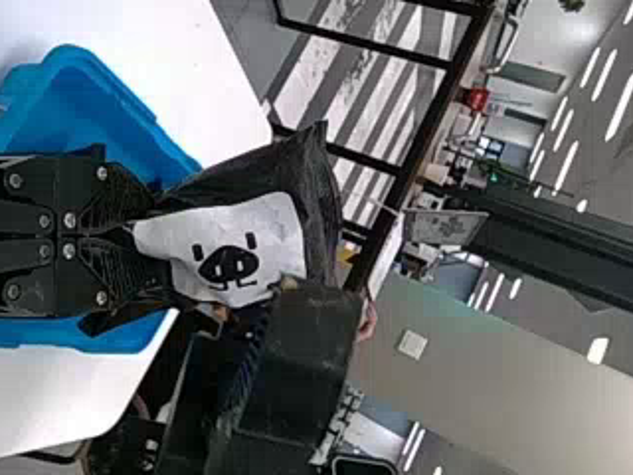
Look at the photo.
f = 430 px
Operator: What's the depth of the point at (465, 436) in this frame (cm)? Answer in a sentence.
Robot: The point at (465, 436) lies at roughly 220.3 cm from the camera.
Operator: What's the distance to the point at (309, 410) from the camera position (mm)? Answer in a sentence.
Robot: The depth of the point at (309, 410) is 116 mm.
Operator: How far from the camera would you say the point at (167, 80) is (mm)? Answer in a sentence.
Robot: Seen from the camera, the point at (167, 80) lies at a depth of 495 mm.
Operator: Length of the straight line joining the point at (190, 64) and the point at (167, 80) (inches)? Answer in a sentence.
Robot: Measured point to point, the point at (190, 64) and the point at (167, 80) are 1.8 in apart.
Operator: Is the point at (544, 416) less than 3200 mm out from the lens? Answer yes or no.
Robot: yes
